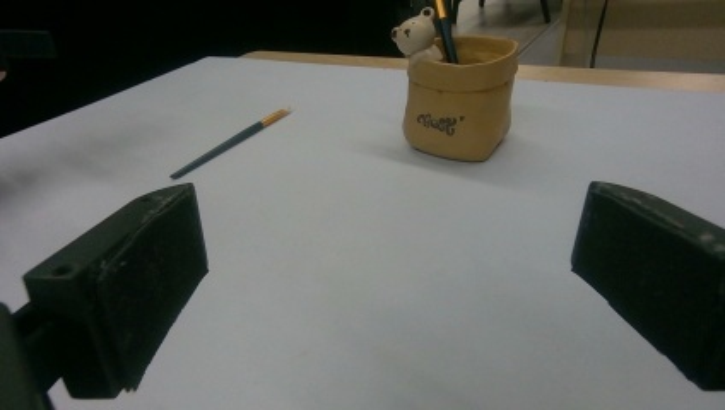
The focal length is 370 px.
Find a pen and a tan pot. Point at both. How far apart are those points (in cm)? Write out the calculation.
Pen: at (281, 113), depth ≈ 41.6 cm
Tan pot: at (457, 122), depth ≈ 27.0 cm
Difference across the image ≈ 16.5 cm
Depth difference = 41.6 - 27.0 = 14.6 cm
Straight-line distance = √(difference across the image² + depth difference²) = √(16.5² + 14.6²) = 22.0 cm
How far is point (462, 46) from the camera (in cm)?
29.9
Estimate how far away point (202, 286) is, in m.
0.230
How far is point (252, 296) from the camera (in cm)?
21.6
